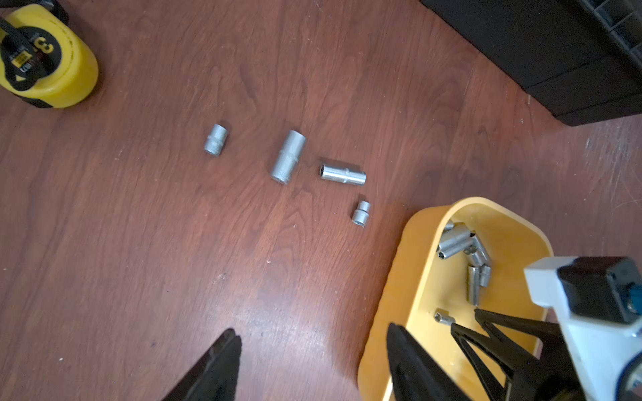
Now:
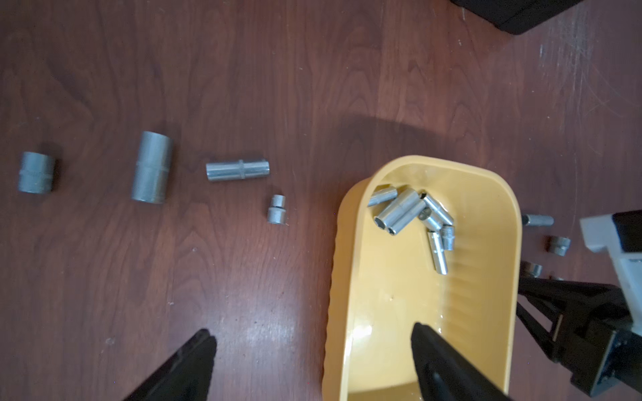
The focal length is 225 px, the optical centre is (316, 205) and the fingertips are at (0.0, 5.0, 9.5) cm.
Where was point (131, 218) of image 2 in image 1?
[260, 189]
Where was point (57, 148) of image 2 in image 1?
[229, 126]
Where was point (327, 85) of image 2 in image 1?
[416, 129]
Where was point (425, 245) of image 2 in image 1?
[463, 276]
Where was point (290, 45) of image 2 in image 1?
[396, 93]
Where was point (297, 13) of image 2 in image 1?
[406, 71]
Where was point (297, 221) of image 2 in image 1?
[371, 226]
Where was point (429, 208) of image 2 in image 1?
[475, 246]
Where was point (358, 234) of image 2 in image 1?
[432, 251]
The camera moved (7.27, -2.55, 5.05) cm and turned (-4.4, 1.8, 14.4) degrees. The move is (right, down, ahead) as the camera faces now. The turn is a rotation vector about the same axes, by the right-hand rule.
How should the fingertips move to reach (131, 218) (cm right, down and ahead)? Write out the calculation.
Same point in image 1: (260, 189)
Lens distortion: small
Without the rotation = (260, 189) rotated by (4.4, -1.8, -14.4) degrees = (248, 187)
Parallax in x = 248 − 131 = 117 px
Pixels from centre = 248 − 316 = -68 px
Depth = (focal length × move right − pixels from centre × move ahead) ÷ parallax = (225 × 7.27 − (-68) × 5.05) ÷ 117 = (1635.75 − (-343.4)) ÷ 117 = 1979.15 ÷ 117 = 16.9 cm
Right of the camera = (x − centre x) × depth ÷ focal length = (131 − 316) × 16.9 ÷ 225 = -13.9 cm
Down from the camera = (y − centre y) × depth ÷ focal length = (218 − 205) × 16.9 ÷ 225 = 1.0 cm
Offset = (right, down, depth) − fingertips = (-13.9, 1.0, 16.9) − (0.0, 5.0, 9.5) = (-13.9, -4.0, 7.4) cm
Between the fingers? no
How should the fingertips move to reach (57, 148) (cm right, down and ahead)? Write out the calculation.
Same point in image 1: (229, 126)
Lens distortion: small
Without the rotation = (229, 126) rotated by (4.4, -1.8, -14.4) degrees = (198, 131)
Parallax in x = 198 − 57 = 141 px
Pixels from centre = 198 − 316 = -118 px
Depth = (focal length × move right − pixels from centre × move ahead) ÷ parallax = (225 × 7.27 − (-118) × 5.05) ÷ 141 = (1635.75 − (-595.9)) ÷ 141 = 2231.65 ÷ 141 = 15.8 cm
Right of the camera ≈ -18.2 cm
Down from the camera ≈ -3.8 cm
Offset = (right, down, depth) − fingertips = (-18.2, -3.8, 15.8) − (0.0, 5.0, 9.5) = (-18.2, -8.8, 6.3) cm
Between the fingers? no
